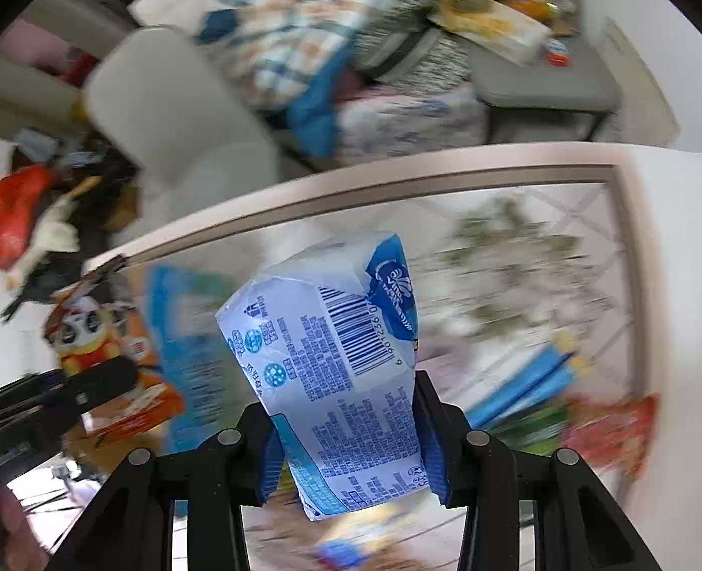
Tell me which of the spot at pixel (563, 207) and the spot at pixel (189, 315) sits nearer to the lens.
spot at pixel (563, 207)
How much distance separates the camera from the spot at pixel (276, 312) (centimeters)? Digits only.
9.1
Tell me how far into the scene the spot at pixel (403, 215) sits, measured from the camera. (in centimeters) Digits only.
27.7
